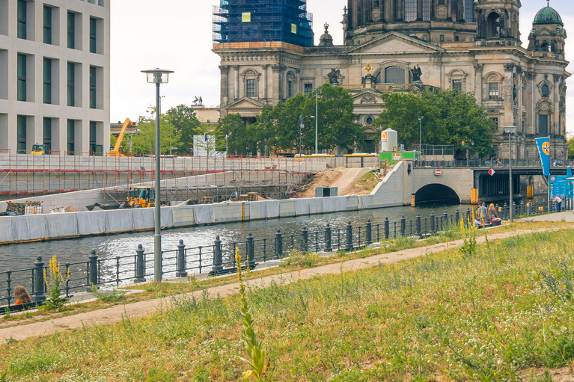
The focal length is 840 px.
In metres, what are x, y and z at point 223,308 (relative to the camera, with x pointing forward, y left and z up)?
(15.67, 1.21, -2.20)

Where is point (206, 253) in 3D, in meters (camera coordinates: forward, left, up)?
(35.89, 3.48, -2.68)

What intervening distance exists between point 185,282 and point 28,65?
45.7 m

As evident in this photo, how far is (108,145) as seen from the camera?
72.8 metres

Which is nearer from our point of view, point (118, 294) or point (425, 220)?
point (118, 294)

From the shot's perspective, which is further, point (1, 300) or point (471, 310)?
point (1, 300)

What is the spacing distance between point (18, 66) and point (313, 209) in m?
26.0

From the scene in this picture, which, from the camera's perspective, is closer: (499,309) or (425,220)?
(499,309)

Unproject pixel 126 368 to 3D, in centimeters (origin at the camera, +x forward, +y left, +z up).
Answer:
(1087, 212, -233)

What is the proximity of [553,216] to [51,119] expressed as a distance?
39.1 meters

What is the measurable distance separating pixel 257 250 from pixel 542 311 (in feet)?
92.1

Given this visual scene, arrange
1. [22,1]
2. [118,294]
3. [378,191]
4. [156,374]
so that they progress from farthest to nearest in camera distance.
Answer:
[378,191] > [22,1] > [118,294] > [156,374]

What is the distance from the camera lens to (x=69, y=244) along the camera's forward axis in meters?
41.4

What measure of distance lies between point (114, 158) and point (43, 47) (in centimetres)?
1077

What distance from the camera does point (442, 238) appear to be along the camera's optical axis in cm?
3421

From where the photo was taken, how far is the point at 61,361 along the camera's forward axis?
11793 mm

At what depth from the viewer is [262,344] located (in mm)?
11510

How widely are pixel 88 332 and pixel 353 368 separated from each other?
21.9ft

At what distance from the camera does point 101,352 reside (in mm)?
12293

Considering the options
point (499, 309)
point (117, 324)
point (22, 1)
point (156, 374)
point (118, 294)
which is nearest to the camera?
point (156, 374)

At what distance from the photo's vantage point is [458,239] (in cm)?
3366

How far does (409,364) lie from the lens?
9.71 meters

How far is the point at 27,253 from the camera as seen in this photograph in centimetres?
3713
